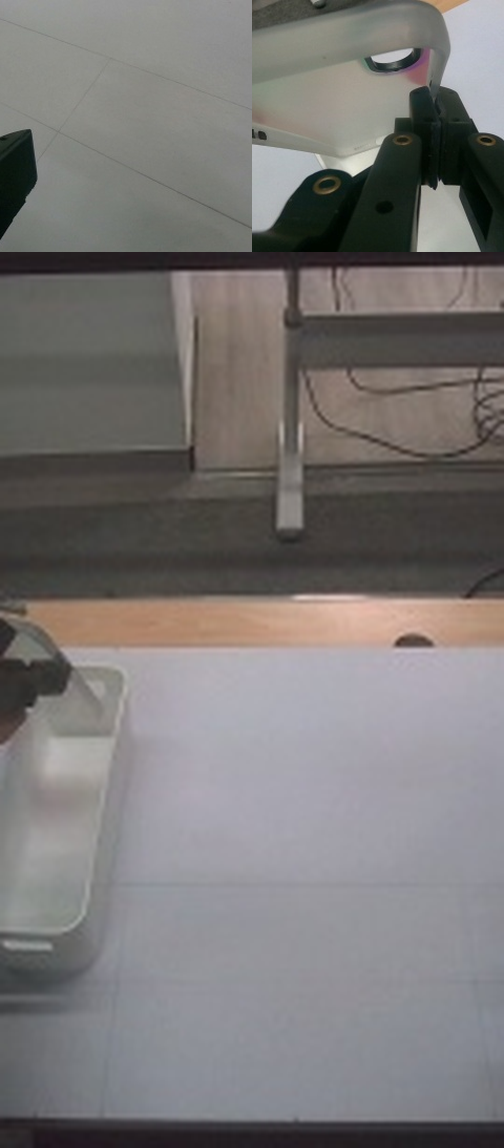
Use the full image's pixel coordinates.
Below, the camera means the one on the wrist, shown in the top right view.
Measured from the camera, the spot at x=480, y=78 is 311 mm away.
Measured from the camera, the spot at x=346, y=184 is 65 mm away.
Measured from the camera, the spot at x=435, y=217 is 242 mm away.
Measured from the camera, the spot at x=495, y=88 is 301 mm away.
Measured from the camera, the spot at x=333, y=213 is 56 mm away.
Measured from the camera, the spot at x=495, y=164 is 64 mm away.
